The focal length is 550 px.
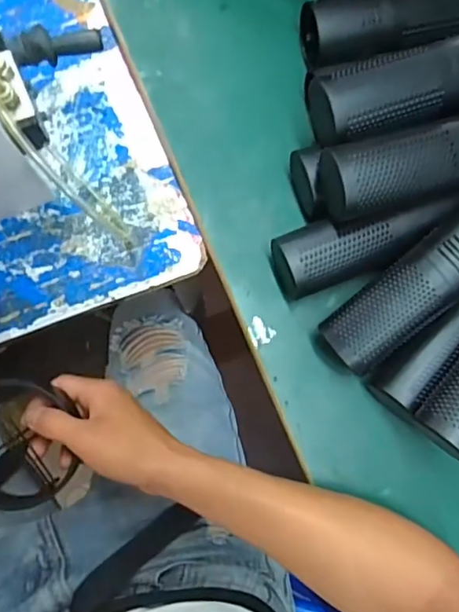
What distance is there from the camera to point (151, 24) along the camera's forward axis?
1.658 ft

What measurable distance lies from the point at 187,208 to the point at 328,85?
0.165 metres

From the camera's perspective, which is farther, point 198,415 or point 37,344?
point 37,344

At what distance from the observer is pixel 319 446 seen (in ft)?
1.492

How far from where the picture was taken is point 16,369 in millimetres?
815

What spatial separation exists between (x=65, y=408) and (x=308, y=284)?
8.39 inches

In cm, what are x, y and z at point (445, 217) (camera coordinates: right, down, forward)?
(16.6, -6.8, 41.5)

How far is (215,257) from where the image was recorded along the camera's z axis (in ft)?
1.571

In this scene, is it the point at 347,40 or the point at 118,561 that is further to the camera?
the point at 118,561

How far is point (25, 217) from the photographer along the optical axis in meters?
0.497

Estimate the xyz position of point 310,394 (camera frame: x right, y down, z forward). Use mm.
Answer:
(69, 76, 461)

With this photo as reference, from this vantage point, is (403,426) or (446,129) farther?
(403,426)

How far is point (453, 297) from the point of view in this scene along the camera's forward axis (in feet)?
1.324

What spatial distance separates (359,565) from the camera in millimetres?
375

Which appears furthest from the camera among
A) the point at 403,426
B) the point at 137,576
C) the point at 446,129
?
the point at 137,576

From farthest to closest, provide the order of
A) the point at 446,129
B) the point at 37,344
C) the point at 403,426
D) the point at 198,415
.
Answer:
the point at 37,344 → the point at 198,415 → the point at 403,426 → the point at 446,129

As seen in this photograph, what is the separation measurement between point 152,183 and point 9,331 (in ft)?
0.592

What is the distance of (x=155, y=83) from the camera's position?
49.9 cm

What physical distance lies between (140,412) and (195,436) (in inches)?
6.61

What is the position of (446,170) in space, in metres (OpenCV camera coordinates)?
(0.158, -0.099, 0.392)

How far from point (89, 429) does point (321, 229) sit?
0.233 meters

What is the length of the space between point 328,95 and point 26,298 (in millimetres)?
299

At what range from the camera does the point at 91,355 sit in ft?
2.755
